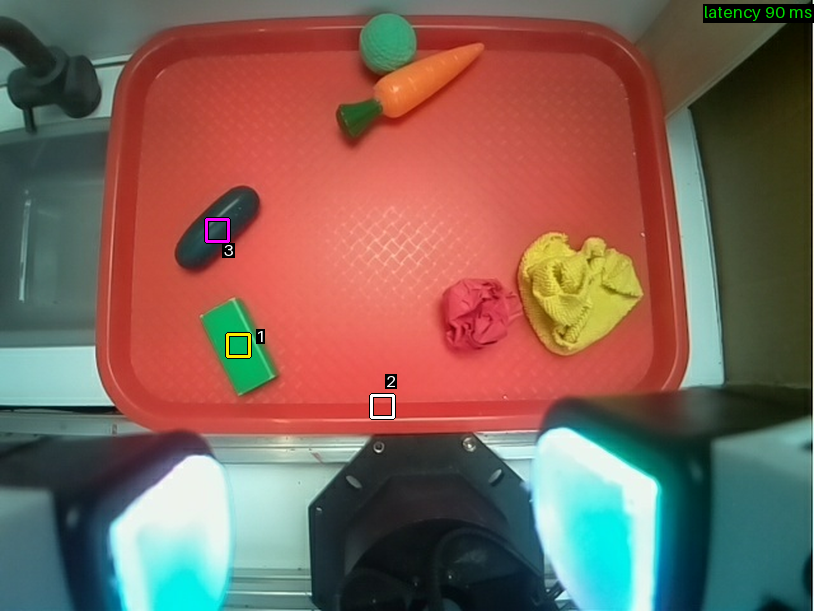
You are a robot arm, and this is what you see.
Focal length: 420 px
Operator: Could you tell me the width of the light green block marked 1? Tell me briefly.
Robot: Approximately 32mm.
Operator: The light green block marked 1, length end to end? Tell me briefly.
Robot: It's 64mm long.
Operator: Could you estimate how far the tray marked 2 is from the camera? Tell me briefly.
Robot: Approximately 290mm.
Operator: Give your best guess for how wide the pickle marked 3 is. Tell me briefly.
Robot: 28mm
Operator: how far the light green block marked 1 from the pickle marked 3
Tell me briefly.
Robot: I'd say 82mm.
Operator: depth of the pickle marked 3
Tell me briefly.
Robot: 291mm from the camera.
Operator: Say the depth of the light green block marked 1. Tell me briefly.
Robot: Roughly 290mm.
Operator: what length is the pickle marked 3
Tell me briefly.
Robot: Best guess, 74mm.
